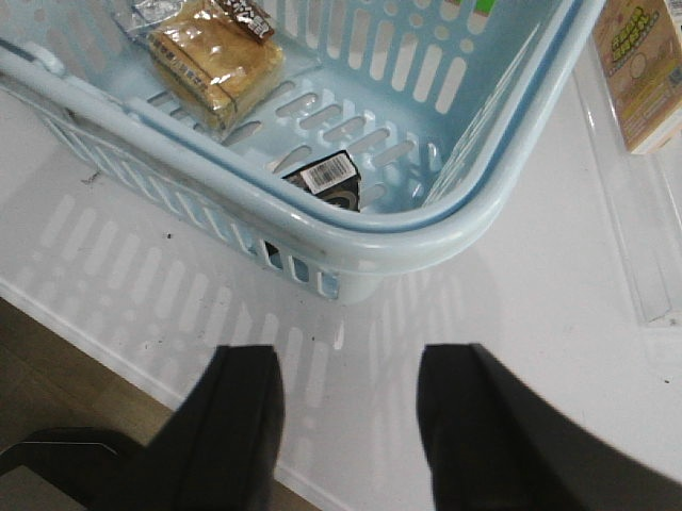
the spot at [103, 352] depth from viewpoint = 34 cm
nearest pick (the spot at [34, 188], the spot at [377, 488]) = the spot at [377, 488]
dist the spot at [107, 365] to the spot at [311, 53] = 28 cm
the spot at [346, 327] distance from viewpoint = 36 cm
